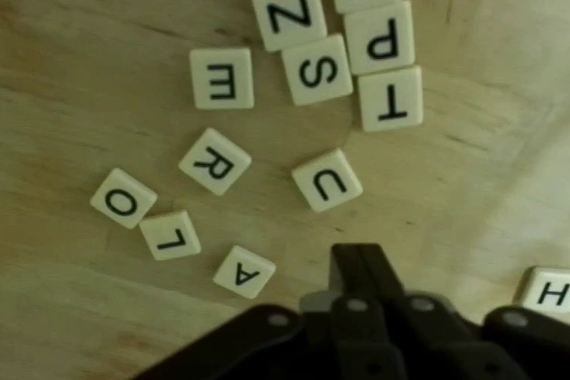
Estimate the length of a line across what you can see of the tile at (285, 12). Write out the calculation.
Physical size ≈ 1.9 cm
Edges: (258, 20), (321, 3)
Size in the image = √((321 − 258)² + (20 − 3)²) = 65 px
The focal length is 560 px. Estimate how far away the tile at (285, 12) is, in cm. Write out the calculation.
Depth = focal length × physical size / size in the image = 560 × 1.9 / 65 = 16.4 cm
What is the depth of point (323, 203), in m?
0.198
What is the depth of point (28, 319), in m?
0.248
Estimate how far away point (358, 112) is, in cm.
18.0
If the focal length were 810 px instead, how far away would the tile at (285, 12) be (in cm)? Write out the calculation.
Depth = focal length × physical size / size in the image = 810 × 1.9 / 65 = 23.7 cm
